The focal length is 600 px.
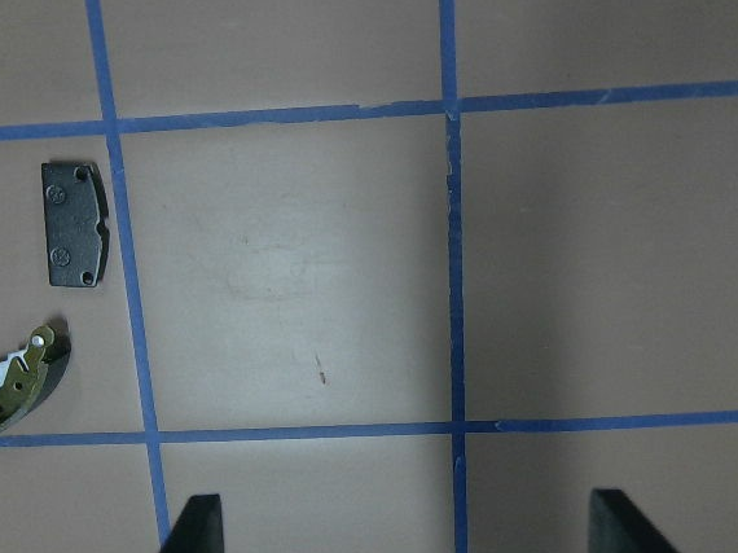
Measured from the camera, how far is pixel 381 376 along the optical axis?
455 millimetres

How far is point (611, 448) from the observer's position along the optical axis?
1.520 ft

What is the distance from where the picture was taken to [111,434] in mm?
468

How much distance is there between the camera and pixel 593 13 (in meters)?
0.402

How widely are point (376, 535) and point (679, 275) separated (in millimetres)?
305

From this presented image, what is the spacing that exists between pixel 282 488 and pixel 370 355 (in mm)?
132

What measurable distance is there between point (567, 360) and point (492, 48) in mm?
229

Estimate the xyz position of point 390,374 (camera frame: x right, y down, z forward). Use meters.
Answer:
(0.016, 0.075, 0.454)

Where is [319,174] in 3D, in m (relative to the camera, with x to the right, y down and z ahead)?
(-0.035, -0.072, 0.426)

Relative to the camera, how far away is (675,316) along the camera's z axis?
0.442 metres

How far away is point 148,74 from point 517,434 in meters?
0.376

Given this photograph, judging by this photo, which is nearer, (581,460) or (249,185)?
(249,185)

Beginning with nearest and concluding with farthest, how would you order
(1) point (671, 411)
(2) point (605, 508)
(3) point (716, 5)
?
(2) point (605, 508) → (3) point (716, 5) → (1) point (671, 411)

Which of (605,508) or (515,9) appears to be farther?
(515,9)

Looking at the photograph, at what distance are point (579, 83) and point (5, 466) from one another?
52.4cm

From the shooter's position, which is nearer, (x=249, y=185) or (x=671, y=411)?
(x=249, y=185)

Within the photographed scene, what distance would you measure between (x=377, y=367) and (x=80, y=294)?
229 mm

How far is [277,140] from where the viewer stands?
1.383 feet

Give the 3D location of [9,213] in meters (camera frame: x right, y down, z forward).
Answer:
(-0.263, -0.047, 0.435)

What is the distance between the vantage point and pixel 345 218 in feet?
1.416

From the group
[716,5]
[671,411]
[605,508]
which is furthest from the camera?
[671,411]

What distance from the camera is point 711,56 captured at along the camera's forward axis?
1.333 feet

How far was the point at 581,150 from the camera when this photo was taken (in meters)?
0.420
